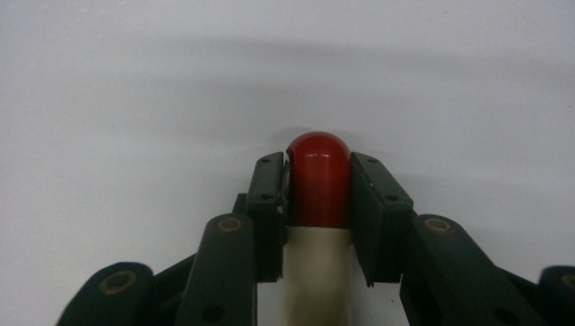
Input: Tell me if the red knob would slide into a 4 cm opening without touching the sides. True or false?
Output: true
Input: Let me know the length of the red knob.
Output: That's around 3 cm.
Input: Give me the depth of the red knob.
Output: Roughly 9 cm from the viewpoint.
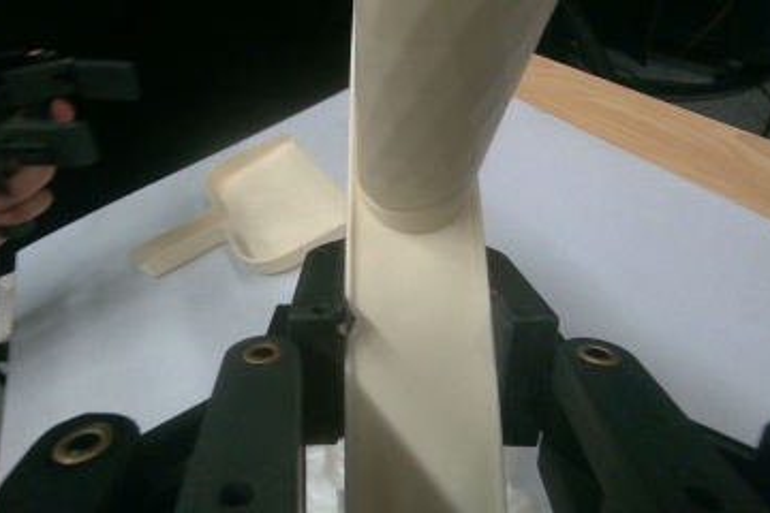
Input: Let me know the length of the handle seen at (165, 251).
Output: That's around 8 cm.
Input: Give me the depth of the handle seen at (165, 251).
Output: Roughly 39 cm from the viewpoint.
